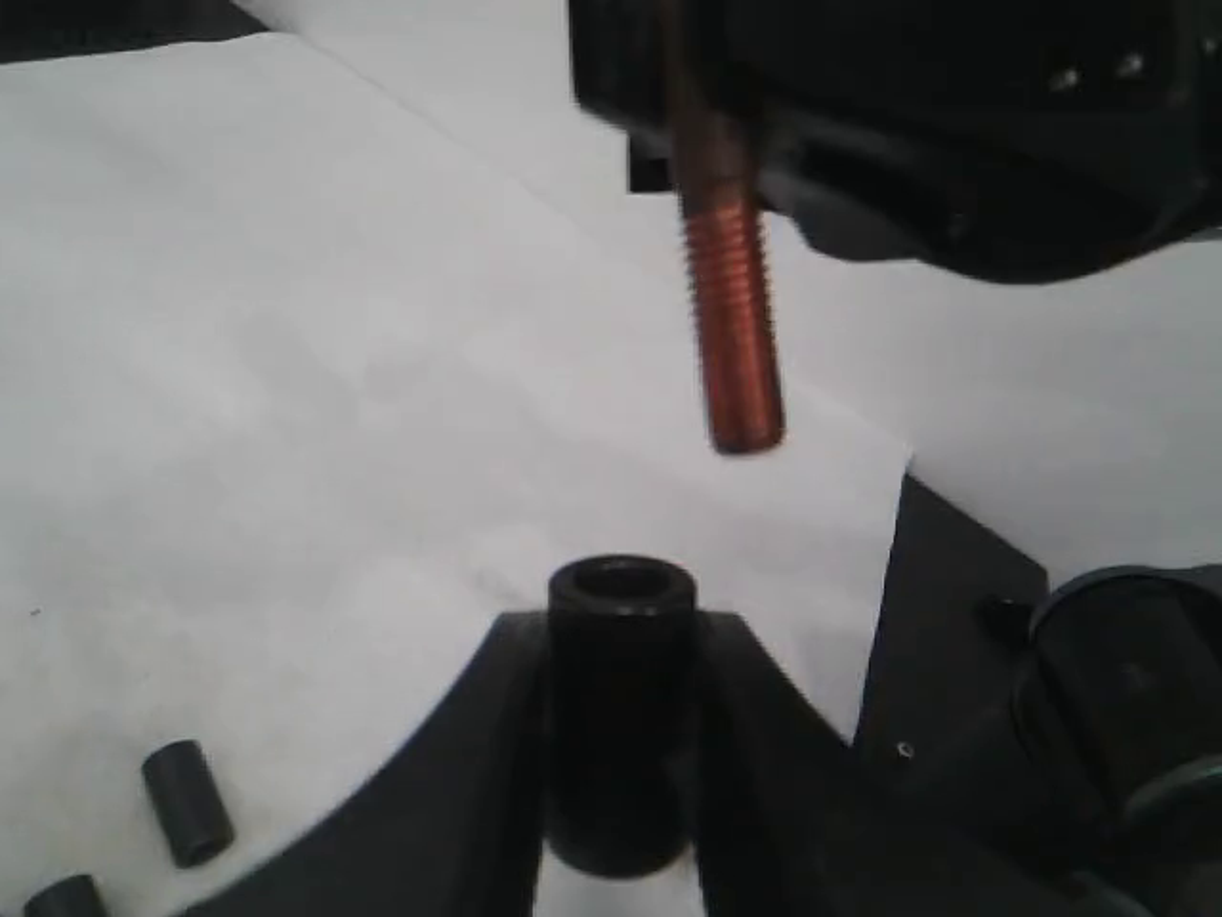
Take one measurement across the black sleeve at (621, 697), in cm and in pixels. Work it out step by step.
True size ≈ 3.6 cm
Edges: (619, 878), (624, 557)
Size in the image = √((624 - 619)² + (878 - 557)²) = 321 px
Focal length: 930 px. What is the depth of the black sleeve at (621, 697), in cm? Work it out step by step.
Depth = focal length × true size / size in the image = 930 × 3.6 / 321 = 10.4 cm
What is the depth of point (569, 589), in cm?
10.7
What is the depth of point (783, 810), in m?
0.07
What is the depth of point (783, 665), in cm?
48.3
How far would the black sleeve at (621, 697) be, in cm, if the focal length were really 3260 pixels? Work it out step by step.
Depth = focal length × true size / size in the image = 3260 × 3.6 / 321 = 36.6 cm
